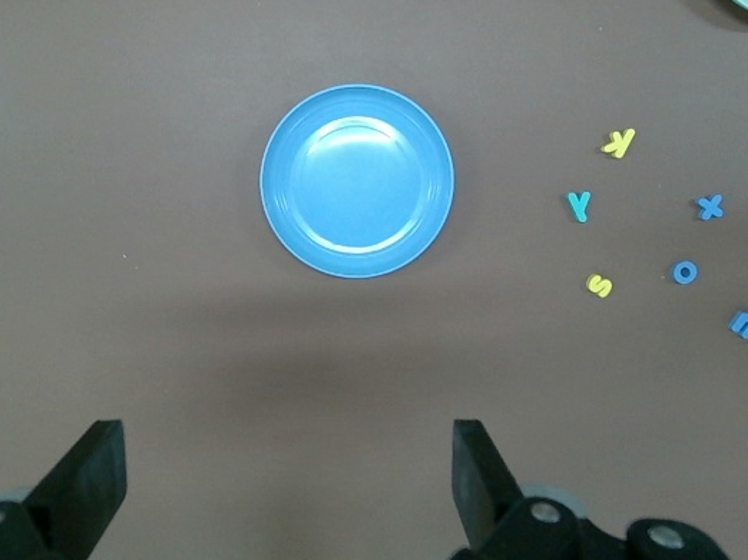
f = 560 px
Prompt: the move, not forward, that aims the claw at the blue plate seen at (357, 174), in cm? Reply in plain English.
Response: It needs 4.3 cm to the right and 7.6 cm up.

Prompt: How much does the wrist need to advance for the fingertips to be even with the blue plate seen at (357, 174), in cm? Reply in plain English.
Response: Close to 42.6 cm.

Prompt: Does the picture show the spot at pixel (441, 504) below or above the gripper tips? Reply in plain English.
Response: The spot at pixel (441, 504) appears below the gripper tips in the picture.

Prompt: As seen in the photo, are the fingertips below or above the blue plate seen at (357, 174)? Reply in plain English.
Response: The fingertips appear below the blue plate seen at (357, 174) in the photo.

